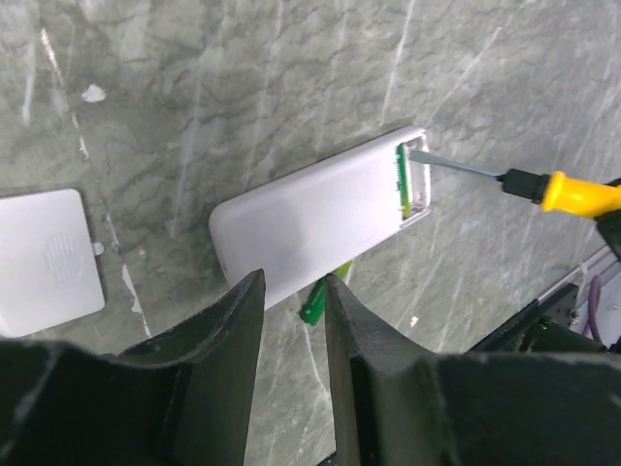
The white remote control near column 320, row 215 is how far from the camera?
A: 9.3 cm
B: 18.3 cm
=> B: 18.3 cm
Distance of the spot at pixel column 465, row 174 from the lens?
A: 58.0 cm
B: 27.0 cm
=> B: 27.0 cm
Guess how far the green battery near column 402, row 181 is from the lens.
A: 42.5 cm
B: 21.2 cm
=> B: 21.2 cm
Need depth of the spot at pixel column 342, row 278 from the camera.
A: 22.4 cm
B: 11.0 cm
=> A: 22.4 cm
